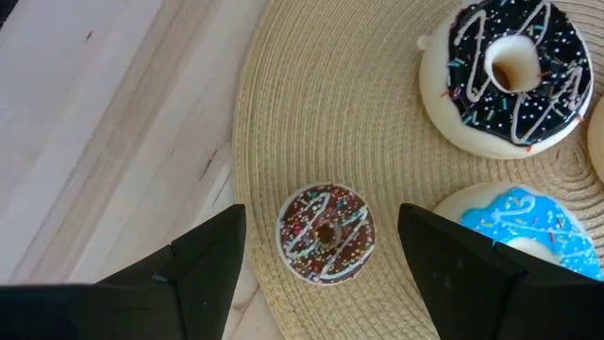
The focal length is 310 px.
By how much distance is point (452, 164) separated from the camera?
0.163 metres

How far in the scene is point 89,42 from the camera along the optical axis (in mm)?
161

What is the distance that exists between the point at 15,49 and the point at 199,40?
0.310ft

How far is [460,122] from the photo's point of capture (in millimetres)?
140

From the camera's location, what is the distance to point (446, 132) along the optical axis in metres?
0.151

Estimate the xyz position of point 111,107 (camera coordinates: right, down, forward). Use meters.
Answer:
(-0.098, -0.032, 0.159)

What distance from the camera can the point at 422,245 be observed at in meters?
0.092

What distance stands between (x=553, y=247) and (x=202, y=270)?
0.486ft

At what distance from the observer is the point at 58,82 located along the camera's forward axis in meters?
0.158

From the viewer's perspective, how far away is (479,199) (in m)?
0.138

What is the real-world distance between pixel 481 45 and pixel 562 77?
0.040 meters

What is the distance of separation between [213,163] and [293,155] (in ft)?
0.135

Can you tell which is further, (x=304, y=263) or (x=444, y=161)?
(x=444, y=161)

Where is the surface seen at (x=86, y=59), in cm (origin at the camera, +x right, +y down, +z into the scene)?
(-11.3, -5.7, 16.0)

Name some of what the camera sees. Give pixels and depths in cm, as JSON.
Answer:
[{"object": "small chocolate donut", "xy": [325, 234], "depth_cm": 14.0}]

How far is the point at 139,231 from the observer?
0.154 m

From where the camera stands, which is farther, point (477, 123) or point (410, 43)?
point (410, 43)
